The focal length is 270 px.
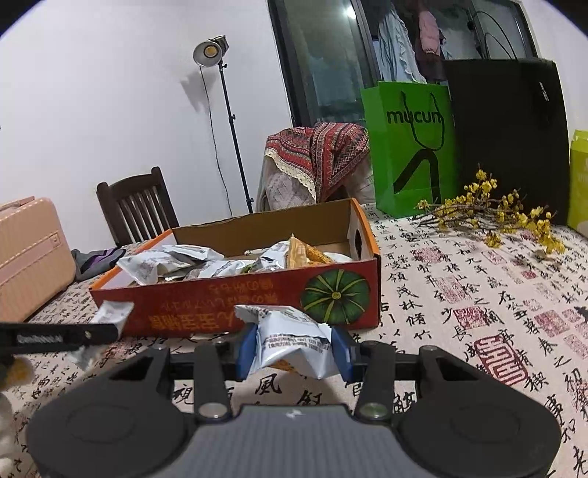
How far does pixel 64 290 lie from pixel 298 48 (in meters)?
2.041

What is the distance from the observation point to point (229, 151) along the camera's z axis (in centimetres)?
165.7

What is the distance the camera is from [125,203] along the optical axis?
35.92 inches

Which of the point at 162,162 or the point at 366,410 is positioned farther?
the point at 162,162

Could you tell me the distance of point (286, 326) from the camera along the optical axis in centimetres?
13.4

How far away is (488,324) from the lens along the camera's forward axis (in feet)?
0.659

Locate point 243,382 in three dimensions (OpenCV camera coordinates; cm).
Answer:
(-4.2, 9.6, 20.6)

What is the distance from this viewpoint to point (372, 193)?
3.836 feet

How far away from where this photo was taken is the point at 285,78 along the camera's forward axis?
1.617 m

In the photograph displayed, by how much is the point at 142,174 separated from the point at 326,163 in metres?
0.818

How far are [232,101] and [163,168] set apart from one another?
70.8 centimetres

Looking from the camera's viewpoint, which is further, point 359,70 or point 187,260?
point 359,70

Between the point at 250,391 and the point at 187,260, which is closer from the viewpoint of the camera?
the point at 250,391

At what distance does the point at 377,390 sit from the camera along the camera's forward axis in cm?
6.4

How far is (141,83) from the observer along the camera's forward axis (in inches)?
38.77

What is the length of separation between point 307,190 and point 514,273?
0.876 m

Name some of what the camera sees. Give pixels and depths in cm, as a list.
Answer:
- crumpled pouch (290,342): 12.4 cm

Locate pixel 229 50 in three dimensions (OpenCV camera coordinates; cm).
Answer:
(-44.8, -146.8, 139.6)
